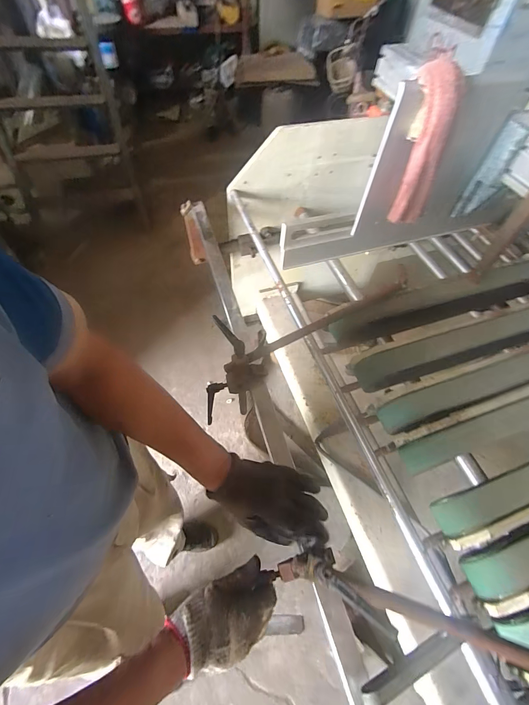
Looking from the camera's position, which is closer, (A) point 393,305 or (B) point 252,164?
(A) point 393,305

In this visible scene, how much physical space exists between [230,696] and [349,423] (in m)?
1.023

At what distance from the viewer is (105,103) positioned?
1814 mm

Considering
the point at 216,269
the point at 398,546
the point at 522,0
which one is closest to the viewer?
the point at 216,269

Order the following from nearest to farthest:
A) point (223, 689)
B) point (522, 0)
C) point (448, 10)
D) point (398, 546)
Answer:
point (398, 546) → point (223, 689) → point (522, 0) → point (448, 10)

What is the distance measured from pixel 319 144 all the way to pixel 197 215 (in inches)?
15.29

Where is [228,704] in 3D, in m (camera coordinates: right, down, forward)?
(-0.106, 1.039, 0.919)

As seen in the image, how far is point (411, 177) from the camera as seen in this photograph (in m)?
0.519

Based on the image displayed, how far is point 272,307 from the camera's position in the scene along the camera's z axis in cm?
128.6

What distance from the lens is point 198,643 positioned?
13.85 inches

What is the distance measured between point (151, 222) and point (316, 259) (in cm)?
204.3

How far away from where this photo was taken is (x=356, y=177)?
3.158ft

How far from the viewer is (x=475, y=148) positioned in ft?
1.993

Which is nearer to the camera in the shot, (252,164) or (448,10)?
(252,164)

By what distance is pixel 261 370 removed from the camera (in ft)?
1.810

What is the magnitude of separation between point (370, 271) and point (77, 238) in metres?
1.989

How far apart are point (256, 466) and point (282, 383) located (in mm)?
1048

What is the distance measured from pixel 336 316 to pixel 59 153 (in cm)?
249.5

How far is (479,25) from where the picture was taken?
5.393ft

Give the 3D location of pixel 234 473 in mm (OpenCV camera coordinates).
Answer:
(-40, 165, 423)

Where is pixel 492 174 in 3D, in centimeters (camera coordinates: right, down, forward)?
(44.3, -34.6, 60.4)

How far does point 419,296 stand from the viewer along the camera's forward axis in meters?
0.638

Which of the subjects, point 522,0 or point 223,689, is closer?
point 223,689
